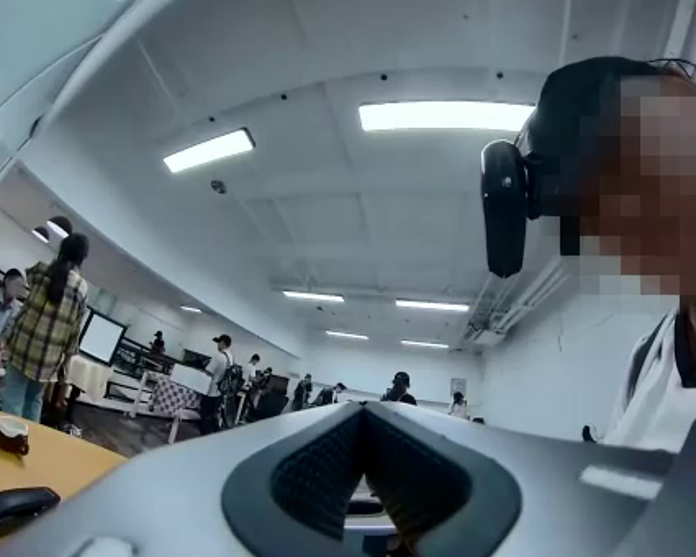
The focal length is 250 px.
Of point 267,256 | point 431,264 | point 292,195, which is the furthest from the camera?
point 267,256

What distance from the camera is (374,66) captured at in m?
1.854

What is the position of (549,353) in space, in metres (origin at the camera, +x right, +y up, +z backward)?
(3.064, -1.141, -3.028)

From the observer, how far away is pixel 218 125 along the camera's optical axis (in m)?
2.679

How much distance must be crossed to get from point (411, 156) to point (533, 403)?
416.9cm

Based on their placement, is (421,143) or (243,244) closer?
(421,143)

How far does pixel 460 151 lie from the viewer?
247.1 cm

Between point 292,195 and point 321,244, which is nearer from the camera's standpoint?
point 292,195

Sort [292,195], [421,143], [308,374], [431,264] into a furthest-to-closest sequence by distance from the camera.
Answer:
[308,374] → [431,264] → [292,195] → [421,143]

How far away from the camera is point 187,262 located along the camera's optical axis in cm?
371.6

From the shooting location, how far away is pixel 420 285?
4920 millimetres

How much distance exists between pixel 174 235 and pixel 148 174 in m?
0.990

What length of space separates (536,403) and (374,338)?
13.100ft

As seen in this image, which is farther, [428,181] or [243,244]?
[243,244]

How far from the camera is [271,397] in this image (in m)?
4.402

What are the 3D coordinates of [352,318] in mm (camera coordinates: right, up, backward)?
(122, -1052, -6413)

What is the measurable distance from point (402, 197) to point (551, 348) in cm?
319.7

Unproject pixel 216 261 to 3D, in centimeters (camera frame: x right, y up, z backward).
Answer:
(-242.7, 32.2, -432.8)

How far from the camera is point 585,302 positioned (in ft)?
7.879

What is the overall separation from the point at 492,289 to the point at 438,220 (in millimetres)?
1891

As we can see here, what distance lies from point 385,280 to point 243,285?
2.992 metres

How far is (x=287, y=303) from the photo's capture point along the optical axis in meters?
6.553

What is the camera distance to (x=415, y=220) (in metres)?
3.514
